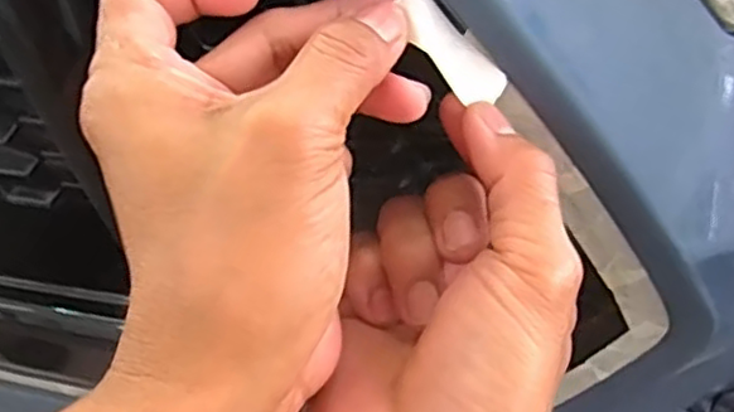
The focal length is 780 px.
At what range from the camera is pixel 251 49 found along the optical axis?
0.235 m

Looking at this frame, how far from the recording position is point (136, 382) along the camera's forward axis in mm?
198

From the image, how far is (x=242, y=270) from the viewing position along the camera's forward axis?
0.189 m

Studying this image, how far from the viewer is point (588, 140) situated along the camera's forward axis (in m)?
0.274

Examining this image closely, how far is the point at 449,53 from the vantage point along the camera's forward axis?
9.60 inches

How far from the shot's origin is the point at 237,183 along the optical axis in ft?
0.632

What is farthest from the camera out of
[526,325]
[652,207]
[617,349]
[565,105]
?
[617,349]

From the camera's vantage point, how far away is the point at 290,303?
0.192m

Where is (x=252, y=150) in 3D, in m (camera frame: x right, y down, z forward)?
(-0.028, -0.014, 0.193)

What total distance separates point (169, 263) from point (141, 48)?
0.062 m

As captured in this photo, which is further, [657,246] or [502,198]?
[657,246]

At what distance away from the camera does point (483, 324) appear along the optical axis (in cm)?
21.6

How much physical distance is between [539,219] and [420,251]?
42mm

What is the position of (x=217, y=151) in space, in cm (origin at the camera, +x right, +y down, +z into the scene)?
(-3.7, -1.4, 19.7)

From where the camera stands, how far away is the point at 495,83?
254 millimetres

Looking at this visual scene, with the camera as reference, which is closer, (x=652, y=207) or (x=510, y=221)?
(x=510, y=221)

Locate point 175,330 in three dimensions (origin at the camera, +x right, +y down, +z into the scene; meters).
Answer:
(-0.046, 0.030, 0.194)

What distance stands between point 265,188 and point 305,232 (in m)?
0.015

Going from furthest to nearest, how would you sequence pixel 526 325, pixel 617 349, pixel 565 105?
pixel 617 349, pixel 565 105, pixel 526 325

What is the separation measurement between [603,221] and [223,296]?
16.7 centimetres

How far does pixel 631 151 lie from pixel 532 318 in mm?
98

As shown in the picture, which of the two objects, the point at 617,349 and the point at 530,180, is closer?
the point at 530,180

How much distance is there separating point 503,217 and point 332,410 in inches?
2.97
